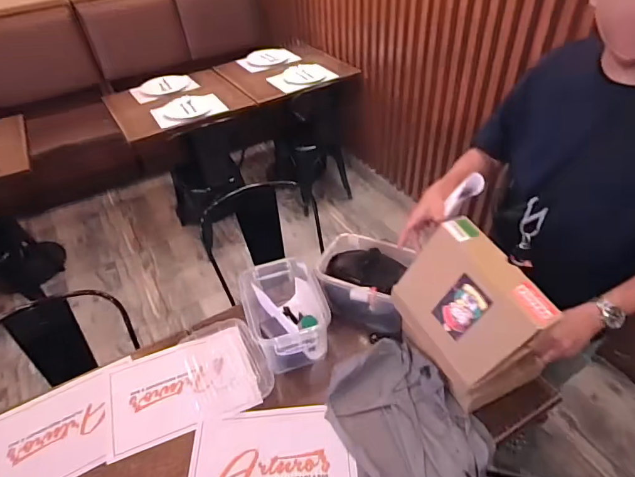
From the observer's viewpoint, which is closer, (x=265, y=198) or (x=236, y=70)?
(x=265, y=198)

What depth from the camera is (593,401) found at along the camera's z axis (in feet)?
4.956

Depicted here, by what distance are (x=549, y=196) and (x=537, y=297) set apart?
1.049 ft

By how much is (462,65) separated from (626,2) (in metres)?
1.207

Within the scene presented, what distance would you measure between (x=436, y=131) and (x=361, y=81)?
0.552 metres

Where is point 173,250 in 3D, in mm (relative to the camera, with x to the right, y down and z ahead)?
(-758, 67, 2238)

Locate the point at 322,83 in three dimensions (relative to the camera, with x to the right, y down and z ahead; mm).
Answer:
(26, -810, 2264)

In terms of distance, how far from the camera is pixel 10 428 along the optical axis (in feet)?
2.984

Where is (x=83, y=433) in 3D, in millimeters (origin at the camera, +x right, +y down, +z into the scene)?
(-509, 426, 909)

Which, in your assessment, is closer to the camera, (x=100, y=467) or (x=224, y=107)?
(x=100, y=467)

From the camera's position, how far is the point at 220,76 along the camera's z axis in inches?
91.76

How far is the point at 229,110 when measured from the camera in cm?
206.3

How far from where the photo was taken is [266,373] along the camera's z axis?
1.006m

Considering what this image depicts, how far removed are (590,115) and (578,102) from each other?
0.035 m

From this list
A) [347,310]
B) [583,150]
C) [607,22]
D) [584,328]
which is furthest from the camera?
[347,310]

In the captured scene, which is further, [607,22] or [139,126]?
[139,126]

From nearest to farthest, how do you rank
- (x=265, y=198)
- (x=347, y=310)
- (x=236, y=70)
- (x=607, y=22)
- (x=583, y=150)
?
1. (x=607, y=22)
2. (x=583, y=150)
3. (x=347, y=310)
4. (x=265, y=198)
5. (x=236, y=70)

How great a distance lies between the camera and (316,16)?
247.3 centimetres

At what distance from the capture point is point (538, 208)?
877 millimetres

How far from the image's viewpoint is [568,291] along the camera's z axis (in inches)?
36.51

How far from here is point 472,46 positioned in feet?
5.599

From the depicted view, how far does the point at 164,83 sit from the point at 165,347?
5.379 ft

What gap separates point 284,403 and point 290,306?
0.269 m
